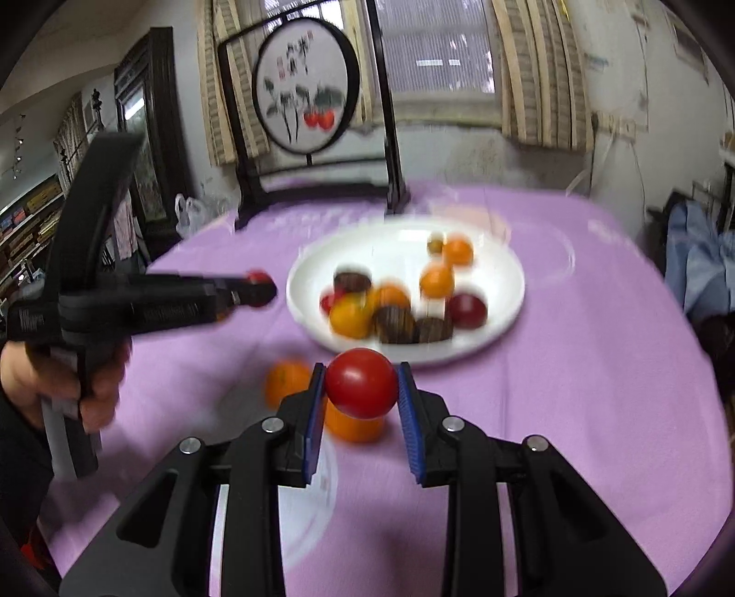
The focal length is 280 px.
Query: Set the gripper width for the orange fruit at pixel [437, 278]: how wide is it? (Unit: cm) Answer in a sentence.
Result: In reality, the orange fruit at pixel [437, 278] is 3.5 centimeters wide.
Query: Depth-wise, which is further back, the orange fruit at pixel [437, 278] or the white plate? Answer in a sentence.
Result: Of the two, the orange fruit at pixel [437, 278] and the white plate, the farther is the white plate.
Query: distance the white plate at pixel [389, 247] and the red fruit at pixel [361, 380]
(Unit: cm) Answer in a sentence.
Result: Measured in 3D, the distance from the white plate at pixel [389, 247] to the red fruit at pixel [361, 380] is 29.9 centimeters.
